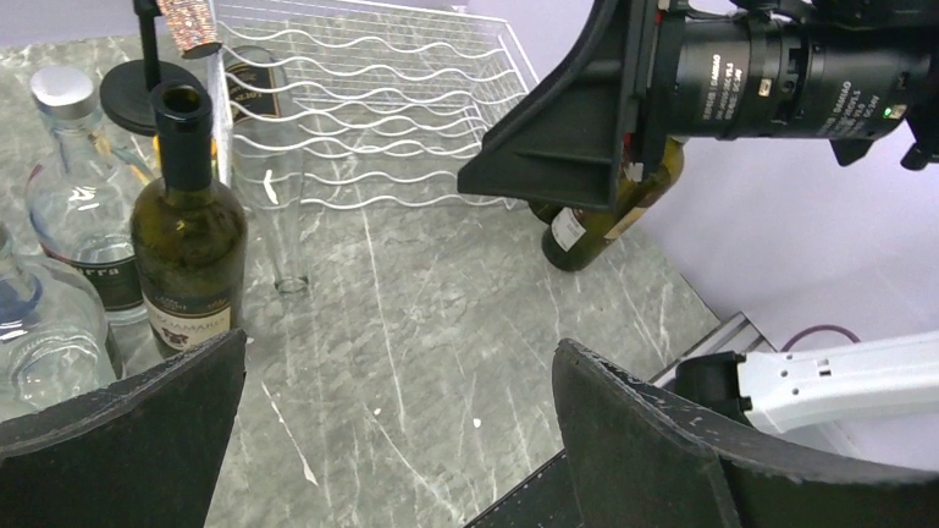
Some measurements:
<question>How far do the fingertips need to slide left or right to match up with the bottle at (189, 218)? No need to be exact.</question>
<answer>The left/right displacement of the bottle at (189, 218) relative to the tool tip is 5 in left.</answer>
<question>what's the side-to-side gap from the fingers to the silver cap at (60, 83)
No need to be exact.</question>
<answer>The horizontal offset in the image from the tool tip to the silver cap at (60, 83) is 8 in left.</answer>
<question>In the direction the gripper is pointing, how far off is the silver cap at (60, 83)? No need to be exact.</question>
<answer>Along the gripper's pointing direction, the silver cap at (60, 83) lies ahead of the fingertips by 8 in.</answer>
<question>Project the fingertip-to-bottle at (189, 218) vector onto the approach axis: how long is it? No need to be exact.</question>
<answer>For the fingertips to be even with the bottle at (189, 218), the arm must advance 6 in.</answer>
